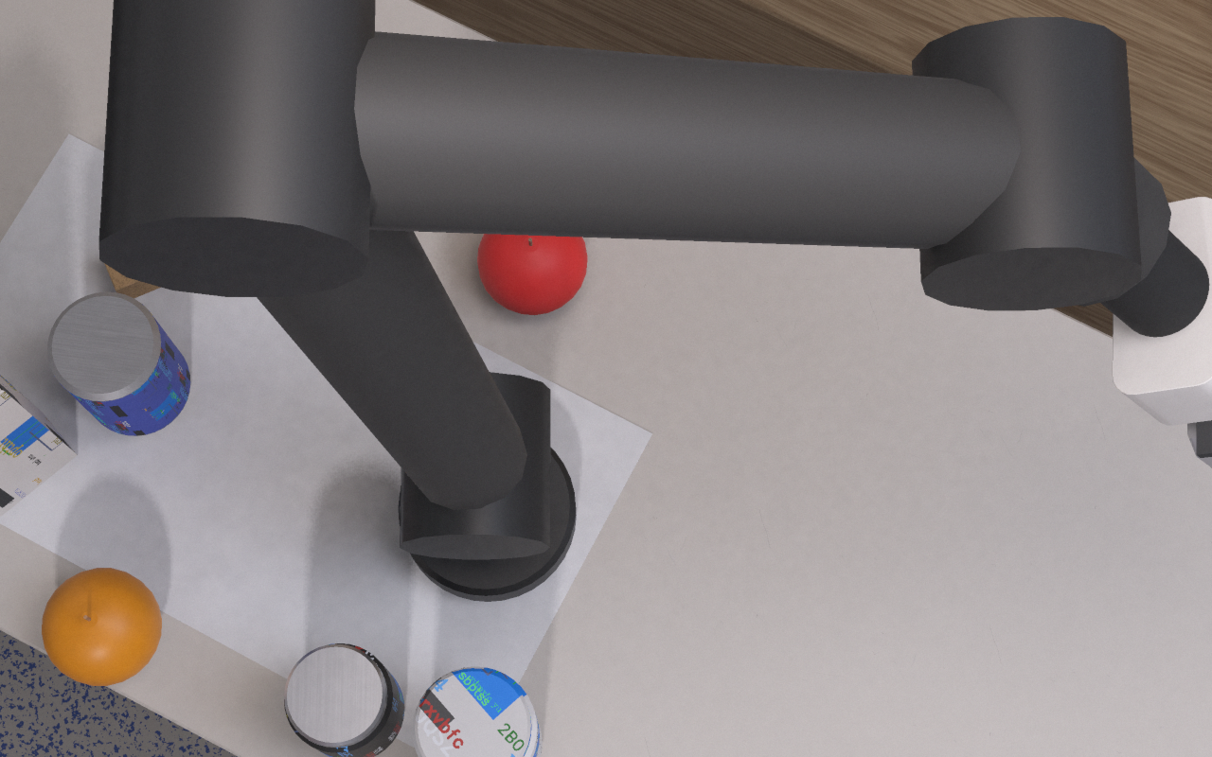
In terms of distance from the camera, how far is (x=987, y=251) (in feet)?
2.748

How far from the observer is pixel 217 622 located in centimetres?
142.4

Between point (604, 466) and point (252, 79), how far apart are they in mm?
793

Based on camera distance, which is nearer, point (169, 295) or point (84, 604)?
point (84, 604)

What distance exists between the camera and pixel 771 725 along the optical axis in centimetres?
140.8

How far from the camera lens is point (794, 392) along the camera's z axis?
4.807 feet

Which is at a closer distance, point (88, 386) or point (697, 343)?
point (88, 386)

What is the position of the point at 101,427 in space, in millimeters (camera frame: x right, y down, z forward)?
(-352, 34, 1457)

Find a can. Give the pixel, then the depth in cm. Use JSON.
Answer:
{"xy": [118, 363], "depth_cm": 135.5}

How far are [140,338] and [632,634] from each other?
0.384m

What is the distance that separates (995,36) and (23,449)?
77.1 cm

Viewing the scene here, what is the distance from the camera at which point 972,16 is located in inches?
59.33

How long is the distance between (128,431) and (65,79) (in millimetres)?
276

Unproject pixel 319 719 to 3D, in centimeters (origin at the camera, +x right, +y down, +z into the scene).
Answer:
(-17.8, 21.3, 130.2)

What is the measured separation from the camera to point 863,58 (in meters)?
1.659

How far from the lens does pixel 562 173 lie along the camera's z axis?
0.749 meters

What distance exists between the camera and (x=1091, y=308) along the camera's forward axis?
1908 mm
